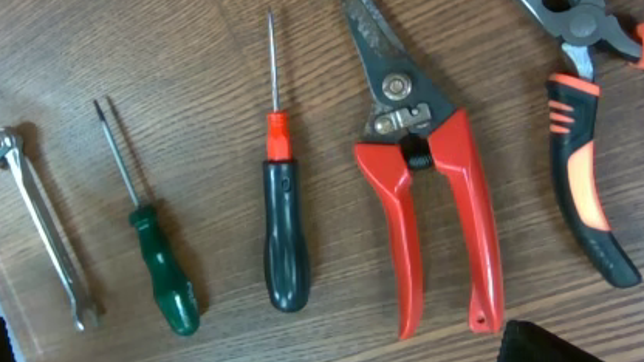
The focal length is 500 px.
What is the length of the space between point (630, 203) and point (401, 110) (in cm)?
10.2

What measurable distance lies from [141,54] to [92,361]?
0.191 meters

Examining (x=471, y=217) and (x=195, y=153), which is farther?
(x=195, y=153)

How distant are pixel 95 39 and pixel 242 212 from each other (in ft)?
0.412

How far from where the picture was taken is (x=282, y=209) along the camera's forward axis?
23.9 cm

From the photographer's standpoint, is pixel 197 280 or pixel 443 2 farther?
pixel 197 280

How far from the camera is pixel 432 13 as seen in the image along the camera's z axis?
0.228 meters

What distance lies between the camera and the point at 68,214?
0.932ft

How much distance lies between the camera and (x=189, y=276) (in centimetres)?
27.6

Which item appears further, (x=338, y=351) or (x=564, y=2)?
(x=338, y=351)

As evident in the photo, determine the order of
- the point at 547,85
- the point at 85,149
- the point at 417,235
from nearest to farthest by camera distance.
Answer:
the point at 547,85 → the point at 417,235 → the point at 85,149

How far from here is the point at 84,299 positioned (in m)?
0.284

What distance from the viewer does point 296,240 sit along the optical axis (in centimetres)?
24.2

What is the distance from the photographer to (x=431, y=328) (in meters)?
0.256

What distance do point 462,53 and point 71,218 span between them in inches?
9.11

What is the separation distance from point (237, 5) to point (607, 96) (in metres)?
0.168

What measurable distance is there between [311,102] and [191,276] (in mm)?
118

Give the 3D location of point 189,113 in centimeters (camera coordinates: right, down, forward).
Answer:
(-7.0, -3.6, 25.8)

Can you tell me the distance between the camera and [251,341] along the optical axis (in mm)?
276

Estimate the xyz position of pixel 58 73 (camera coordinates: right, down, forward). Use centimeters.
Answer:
(-15.1, -6.2, 26.8)

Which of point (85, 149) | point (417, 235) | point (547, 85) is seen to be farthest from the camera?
point (85, 149)

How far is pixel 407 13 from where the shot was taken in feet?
0.754

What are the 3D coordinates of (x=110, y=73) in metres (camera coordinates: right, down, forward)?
(-0.116, -0.059, 0.262)
